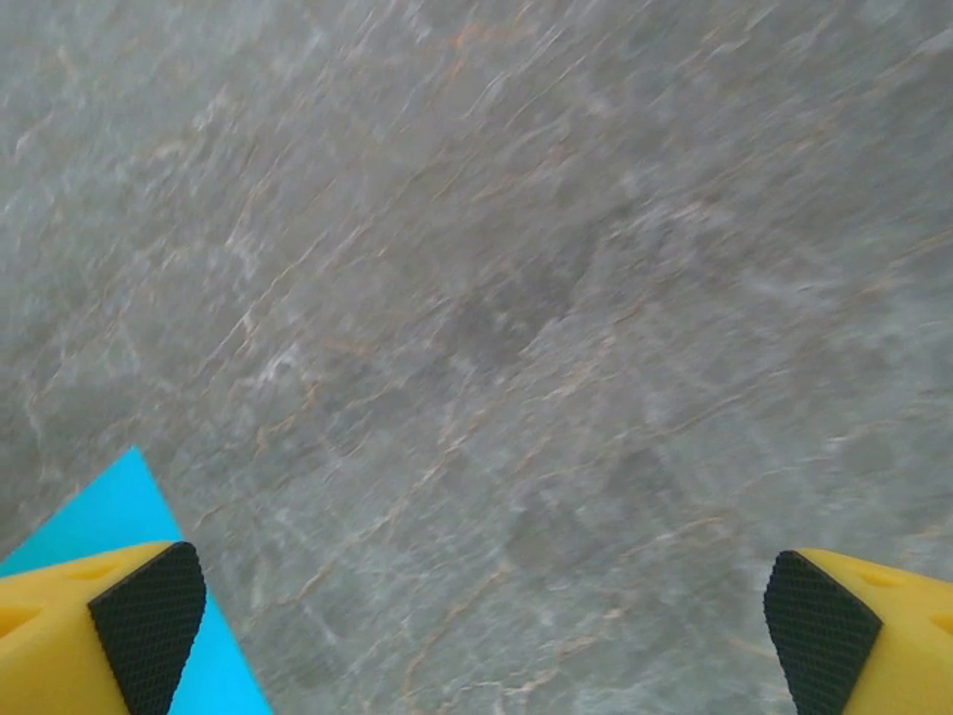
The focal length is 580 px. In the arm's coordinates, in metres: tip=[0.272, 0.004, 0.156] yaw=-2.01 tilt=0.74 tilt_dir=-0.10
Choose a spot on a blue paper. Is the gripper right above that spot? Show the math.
Blue paper: at (121, 513)
Spot straight below the gripper: (589, 525)
Gap right in the picture ≈ -0.225 m
Gap up in the picture ≈ 0.001 m
Picture right, in the arm's axes = (cos(yaw), sin(yaw)) = (cos(-2.01), sin(-2.01)) = (-0.425, -0.905)
Picture up, in the arm's axes = (-sin(yaw), cos(yaw)) = (0.905, -0.425)
Move = gap right × picture right + gap up × picture up = -0.225 × (-0.425, -0.905) + 0.001 × (0.905, -0.425) = (0.097, 0.203) m
New position = tip + move = (0.272, 0.004) + (0.097, 0.203) = (0.369, 0.207) m
Distance to move = √(0.097² + 0.203²) = 0.225 m
Lined up (within 0.02 m)? 0.225 ≥ 0.02, so no
